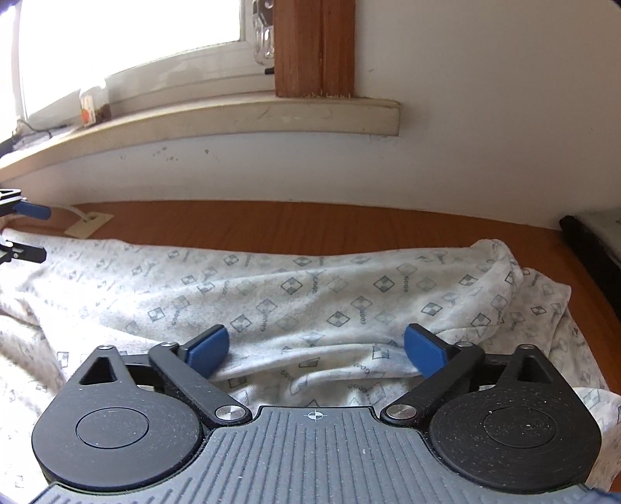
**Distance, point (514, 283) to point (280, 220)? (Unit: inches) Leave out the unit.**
8.0

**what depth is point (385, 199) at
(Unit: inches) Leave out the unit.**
11.1

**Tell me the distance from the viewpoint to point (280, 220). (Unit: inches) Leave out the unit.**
10.5

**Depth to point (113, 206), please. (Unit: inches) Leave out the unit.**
12.3

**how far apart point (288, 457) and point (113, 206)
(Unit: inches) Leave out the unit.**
15.5

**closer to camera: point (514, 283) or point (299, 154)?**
point (514, 283)

